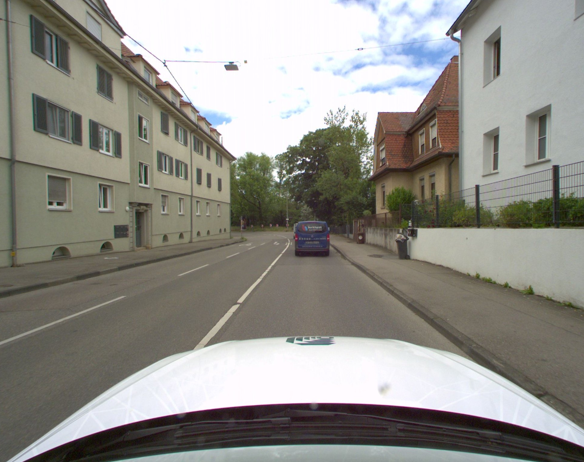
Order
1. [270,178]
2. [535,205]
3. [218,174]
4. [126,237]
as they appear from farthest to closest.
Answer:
[270,178] > [218,174] > [126,237] > [535,205]

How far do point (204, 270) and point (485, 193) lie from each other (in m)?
9.85

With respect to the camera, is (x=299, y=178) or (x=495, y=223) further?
(x=299, y=178)

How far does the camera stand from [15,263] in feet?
36.2

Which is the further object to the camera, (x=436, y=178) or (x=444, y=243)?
(x=436, y=178)

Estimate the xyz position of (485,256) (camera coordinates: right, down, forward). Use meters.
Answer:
(4.91, 0.63, 7.18)

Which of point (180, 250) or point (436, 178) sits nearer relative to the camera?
point (436, 178)

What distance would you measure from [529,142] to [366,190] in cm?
2113

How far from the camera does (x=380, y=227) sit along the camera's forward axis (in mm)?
17654

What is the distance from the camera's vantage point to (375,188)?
2726 cm

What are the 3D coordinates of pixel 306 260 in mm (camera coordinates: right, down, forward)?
(737, 1341, 13501)

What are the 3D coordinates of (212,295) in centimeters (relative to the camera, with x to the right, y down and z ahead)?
(-177, 144, 674)

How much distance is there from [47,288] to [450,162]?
16915mm

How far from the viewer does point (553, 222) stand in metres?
6.01

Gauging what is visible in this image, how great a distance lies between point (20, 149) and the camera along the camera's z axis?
11.1 metres

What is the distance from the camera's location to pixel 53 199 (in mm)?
12861

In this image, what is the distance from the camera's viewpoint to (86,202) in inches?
571

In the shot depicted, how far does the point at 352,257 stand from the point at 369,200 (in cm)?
1576

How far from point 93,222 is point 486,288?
1657 centimetres

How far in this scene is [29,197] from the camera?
1161cm

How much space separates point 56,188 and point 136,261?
4.58 meters

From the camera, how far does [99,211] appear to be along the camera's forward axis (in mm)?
15419

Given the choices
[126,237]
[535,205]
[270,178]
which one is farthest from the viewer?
[270,178]
